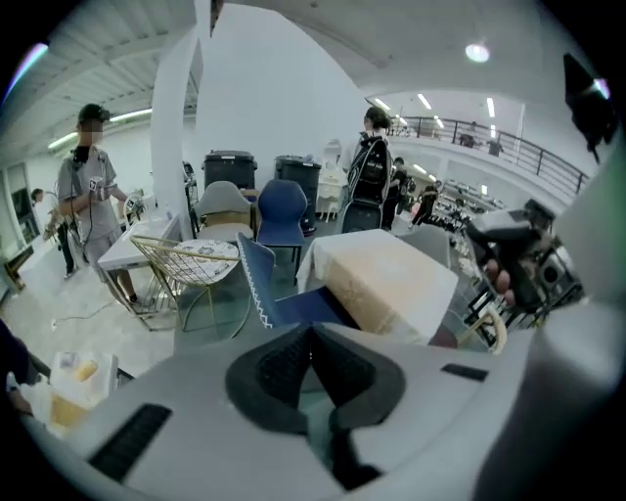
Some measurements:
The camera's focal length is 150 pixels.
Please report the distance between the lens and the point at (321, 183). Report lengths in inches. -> roughly 90.1 in
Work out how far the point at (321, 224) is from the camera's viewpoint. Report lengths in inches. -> roughly 103.7 in
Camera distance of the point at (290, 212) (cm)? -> roughly 132.5 cm
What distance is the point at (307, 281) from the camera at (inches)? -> roughly 32.5 in
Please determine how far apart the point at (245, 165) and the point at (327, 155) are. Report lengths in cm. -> roughly 167.5 cm
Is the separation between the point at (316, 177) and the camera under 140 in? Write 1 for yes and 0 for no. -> 1
